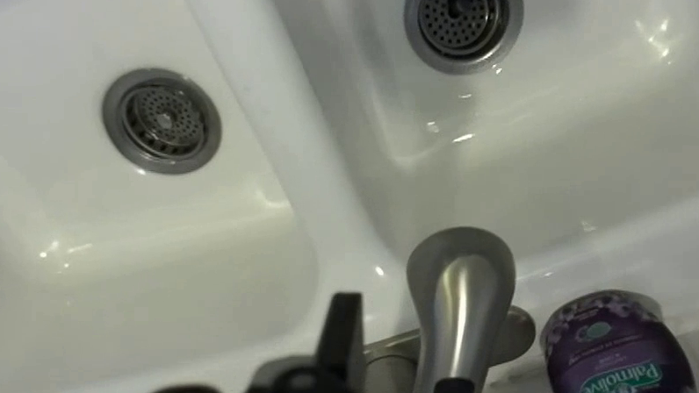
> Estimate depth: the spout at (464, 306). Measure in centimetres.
The camera is 28.5 centimeters from the spout at (464, 306).
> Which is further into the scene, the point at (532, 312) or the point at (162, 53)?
That would be the point at (162, 53).
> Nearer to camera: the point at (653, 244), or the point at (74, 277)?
The point at (653, 244) is the nearer one.
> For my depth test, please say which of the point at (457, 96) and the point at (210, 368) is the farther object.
The point at (457, 96) is further.
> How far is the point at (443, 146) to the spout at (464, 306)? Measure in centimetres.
Roughly 40.2 centimeters in a straight line.
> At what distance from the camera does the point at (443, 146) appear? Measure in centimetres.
Maybe 67.1 centimeters.
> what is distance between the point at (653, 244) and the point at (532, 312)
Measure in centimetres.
Around 11.3 centimeters, point to point.
